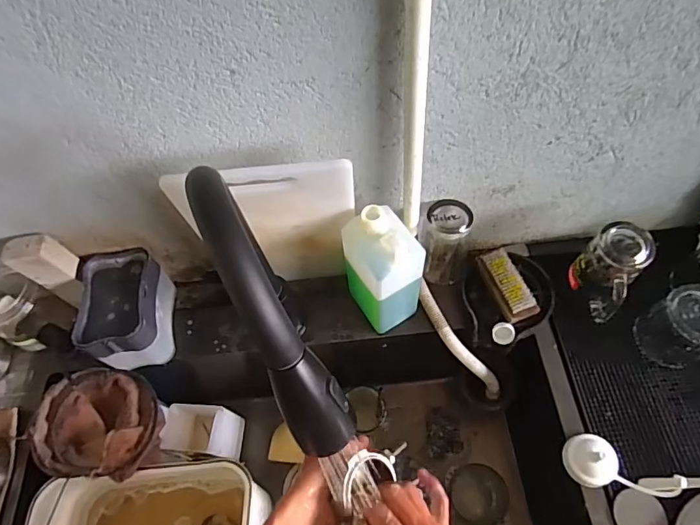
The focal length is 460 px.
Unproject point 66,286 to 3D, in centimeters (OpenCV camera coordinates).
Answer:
(-40.9, 3.4, 67.6)

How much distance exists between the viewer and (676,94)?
0.486 metres

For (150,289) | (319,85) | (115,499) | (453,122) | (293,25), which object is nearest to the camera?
(293,25)

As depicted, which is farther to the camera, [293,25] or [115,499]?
[115,499]

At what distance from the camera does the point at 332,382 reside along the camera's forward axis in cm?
33.9

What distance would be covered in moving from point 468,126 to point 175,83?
30.0 cm

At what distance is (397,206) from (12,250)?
0.489 meters

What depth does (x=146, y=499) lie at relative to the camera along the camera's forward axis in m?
0.715

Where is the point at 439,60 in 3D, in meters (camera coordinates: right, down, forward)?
(0.083, -0.187, 0.422)

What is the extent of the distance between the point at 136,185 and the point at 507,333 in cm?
51.3

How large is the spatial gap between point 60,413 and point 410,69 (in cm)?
62.8

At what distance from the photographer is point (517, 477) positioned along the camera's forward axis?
2.479 feet

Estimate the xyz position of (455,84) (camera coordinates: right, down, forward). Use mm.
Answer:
(104, -175, 449)

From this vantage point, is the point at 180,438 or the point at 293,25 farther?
the point at 180,438

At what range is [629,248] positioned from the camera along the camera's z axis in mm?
586

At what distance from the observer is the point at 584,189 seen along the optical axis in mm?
623

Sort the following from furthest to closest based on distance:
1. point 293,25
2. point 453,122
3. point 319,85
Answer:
1. point 453,122
2. point 319,85
3. point 293,25

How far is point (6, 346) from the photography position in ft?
2.253

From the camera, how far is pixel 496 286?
0.647 metres

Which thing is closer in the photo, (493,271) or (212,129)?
(212,129)

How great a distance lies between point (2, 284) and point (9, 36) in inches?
17.49

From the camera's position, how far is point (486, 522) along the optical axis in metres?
0.730

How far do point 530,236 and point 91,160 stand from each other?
23.68 inches
